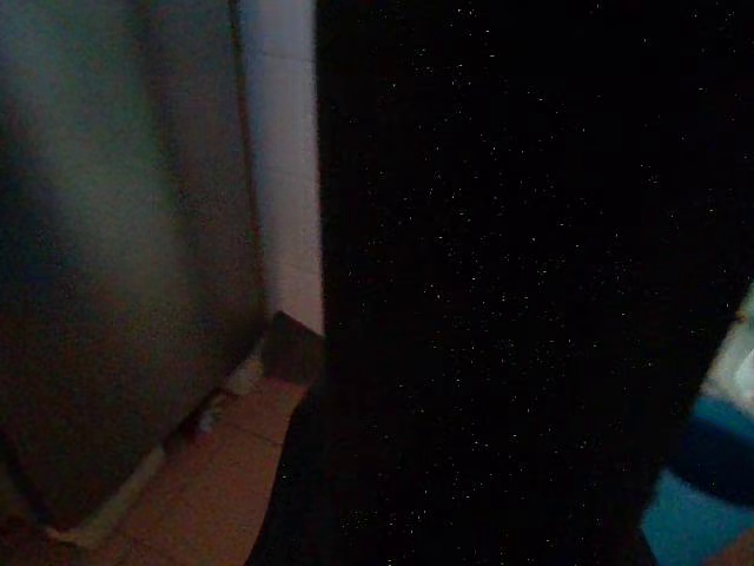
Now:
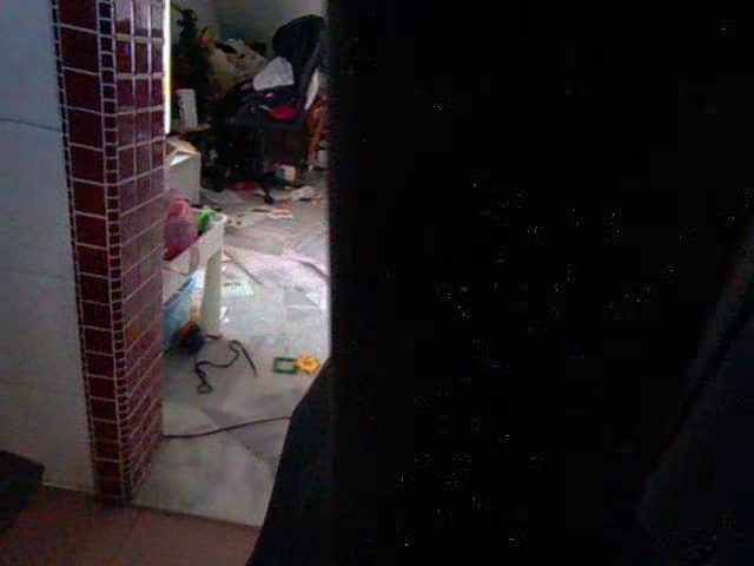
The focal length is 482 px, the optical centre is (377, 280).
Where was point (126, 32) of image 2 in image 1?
out of view
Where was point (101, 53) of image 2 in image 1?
out of view
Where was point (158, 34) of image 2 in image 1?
out of view
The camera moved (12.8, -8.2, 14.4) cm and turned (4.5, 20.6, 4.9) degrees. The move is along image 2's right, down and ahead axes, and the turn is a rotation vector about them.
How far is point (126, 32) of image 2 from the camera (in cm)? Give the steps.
Match in image 1: out of view, so can't triangulate
Depth ≈ 62.4 cm
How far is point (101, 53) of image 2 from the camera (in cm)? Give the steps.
Match in image 1: out of view, so can't triangulate
Depth ≈ 59.2 cm
